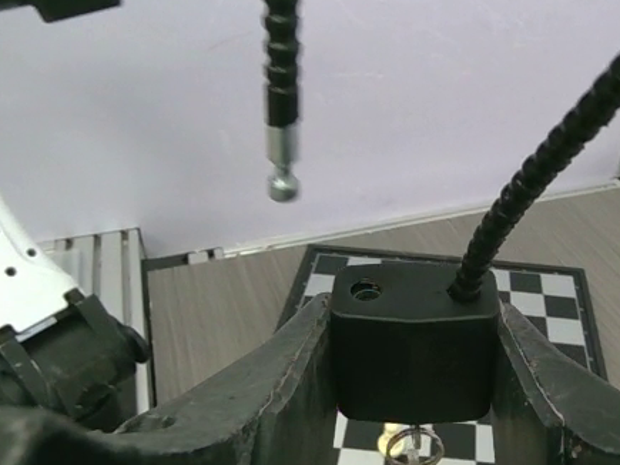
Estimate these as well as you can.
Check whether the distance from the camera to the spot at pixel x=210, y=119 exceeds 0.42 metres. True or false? True
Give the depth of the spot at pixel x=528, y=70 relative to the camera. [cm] 77.9 centimetres
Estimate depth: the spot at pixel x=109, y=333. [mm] 459 millimetres
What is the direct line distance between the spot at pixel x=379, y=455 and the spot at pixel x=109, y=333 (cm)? 22.1 centimetres
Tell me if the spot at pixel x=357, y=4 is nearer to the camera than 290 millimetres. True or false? False
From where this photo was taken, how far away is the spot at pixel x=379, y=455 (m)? 0.483 metres
